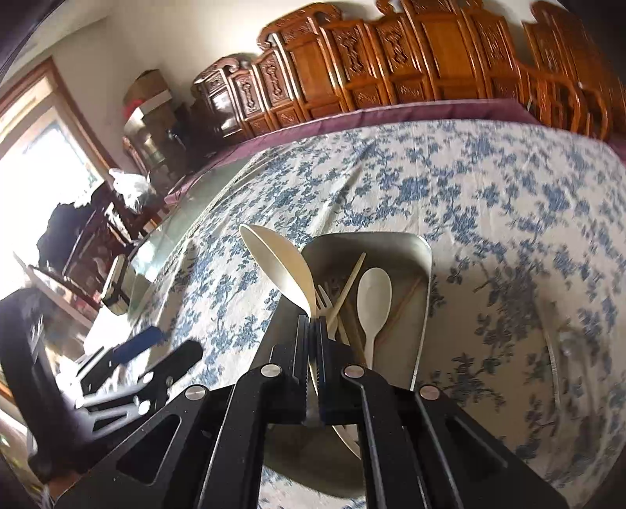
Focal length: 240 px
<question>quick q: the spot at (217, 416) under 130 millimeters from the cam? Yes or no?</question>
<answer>yes</answer>
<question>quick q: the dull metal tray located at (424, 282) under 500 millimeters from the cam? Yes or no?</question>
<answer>yes</answer>
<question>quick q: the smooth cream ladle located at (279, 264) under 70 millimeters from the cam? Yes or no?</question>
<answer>no</answer>
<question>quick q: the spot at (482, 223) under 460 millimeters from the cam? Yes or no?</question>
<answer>yes</answer>
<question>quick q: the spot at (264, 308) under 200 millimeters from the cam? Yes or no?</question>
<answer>no</answer>
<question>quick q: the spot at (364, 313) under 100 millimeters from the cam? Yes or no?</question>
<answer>no</answer>
